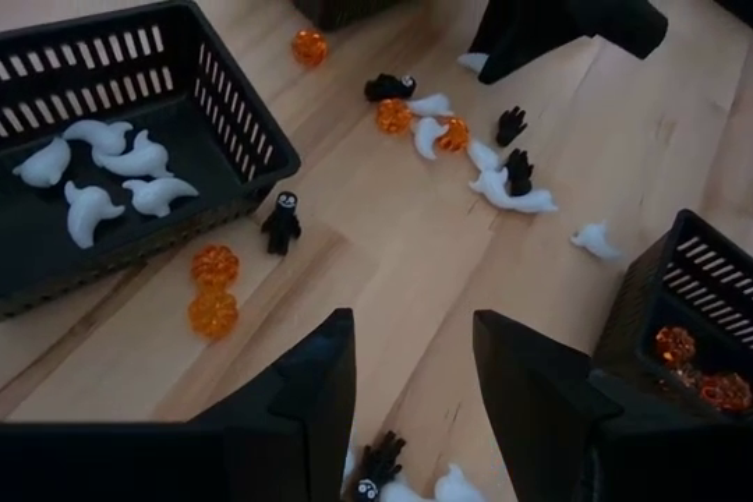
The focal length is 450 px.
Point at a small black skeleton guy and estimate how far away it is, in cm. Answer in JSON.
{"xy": [282, 222], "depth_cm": 24.2}
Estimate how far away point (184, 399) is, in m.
0.205
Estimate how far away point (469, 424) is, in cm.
23.9
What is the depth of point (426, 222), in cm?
28.0
